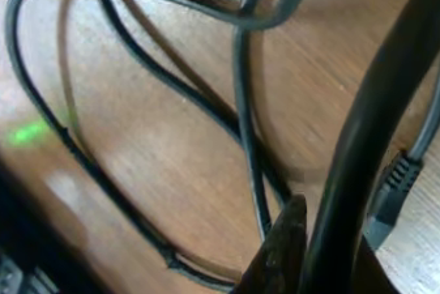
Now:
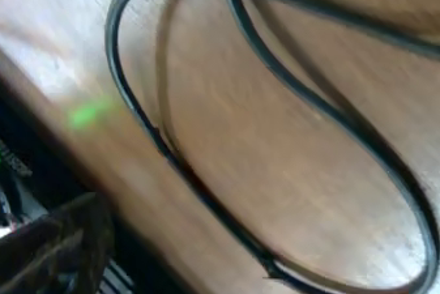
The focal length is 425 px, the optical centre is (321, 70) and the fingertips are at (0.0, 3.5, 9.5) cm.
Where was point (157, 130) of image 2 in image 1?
[66, 130]
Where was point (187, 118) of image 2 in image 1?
[90, 118]
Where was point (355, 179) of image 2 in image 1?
[221, 158]
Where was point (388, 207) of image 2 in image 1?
[247, 181]
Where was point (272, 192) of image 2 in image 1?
[163, 183]
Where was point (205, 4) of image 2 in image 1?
[89, 6]
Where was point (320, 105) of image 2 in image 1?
[182, 87]
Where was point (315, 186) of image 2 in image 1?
[193, 170]
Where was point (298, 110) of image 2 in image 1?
[168, 96]
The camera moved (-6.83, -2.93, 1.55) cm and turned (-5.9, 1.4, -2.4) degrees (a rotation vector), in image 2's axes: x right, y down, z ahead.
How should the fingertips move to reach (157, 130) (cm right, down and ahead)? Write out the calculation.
In image 1: (66, 130)
Lens distortion: small
Corrected for the turn = (66, 130) rotated by (5.9, -1.4, 2.4) degrees = (52, 75)
Parallax in x = 52 − 157 = -105 px
Pixels from centre = 52 − 321 = -269 px
Depth = (focal length × move right − pixels from centre × move ahead) ÷ parallax = (425 × (-6.83) − (-269) × 1.55) ÷ (-105) = (-2902.75 − (-416.95)) ÷ (-105) = -2485.8 ÷ (-105) = 23.7 cm
Right of the camera = (x − centre x) × depth ÷ focal length = (157 − 321) × 23.7 ÷ 425 = -9.1 cm
Down from the camera = (y − centre y) × depth ÷ focal length = (130 − 70) × 23.7 ÷ 425 = 3.3 cm
Offset = (right, down, depth) − fingertips = (-9.1, 3.3, 23.7) − (0.0, 3.5, 9.5) = (-9.1, -0.2, 14.2) cm
Would the fingertips close on that exact spot? no
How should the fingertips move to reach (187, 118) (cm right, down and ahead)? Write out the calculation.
In image 1: (90, 118)
Lens distortion: small
Corrected for the turn = (90, 118) rotated by (5.9, -1.4, 2.4) degrees = (77, 64)
Parallax in x = 77 − 187 = -110 px
Pixels from centre = 77 − 321 = -244 px
Depth = (focal length × move right − pixels from centre × move ahead) ÷ parallax = (425 × (-6.83) − (-244) × 1.55) ÷ (-110) = (-2902.75 − (-378.2)) ÷ (-110) = -2524.55 ÷ (-110) = 23.0 cm
Right of the camera = (x − centre x) × depth ÷ focal length = (187 − 321) × 23.0 ÷ 425 = -7.3 cm
Down from the camera = (y − centre y) × depth ÷ focal length = (118 − 70) × 23.0 ÷ 425 = 2.6 cm
Offset = (right, down, depth) − fingertips = (-7.3, 2.6, 23.0) − (0.0, 3.5, 9.5) = (-7.3, -0.9, 13.5) cm
Would the fingertips close on that exact spot? no
